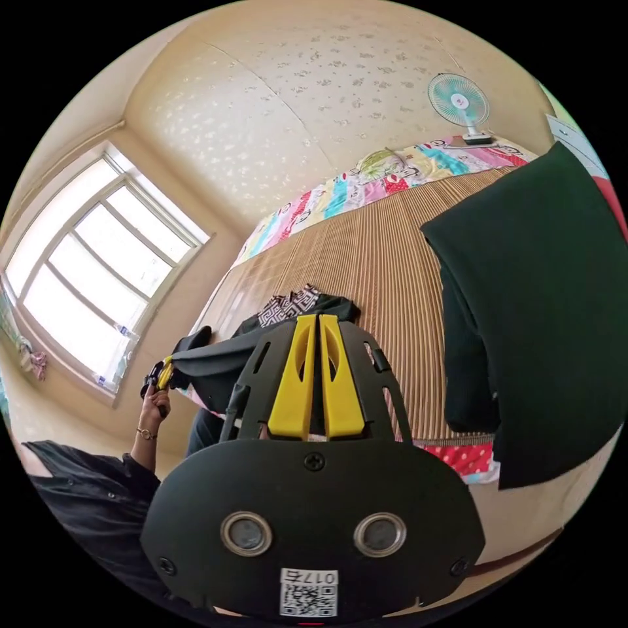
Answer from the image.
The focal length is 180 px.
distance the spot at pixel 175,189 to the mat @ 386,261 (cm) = 226.8
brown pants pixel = no brown pants visible
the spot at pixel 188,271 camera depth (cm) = 149.2
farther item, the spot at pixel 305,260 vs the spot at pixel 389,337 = spot at pixel 305,260
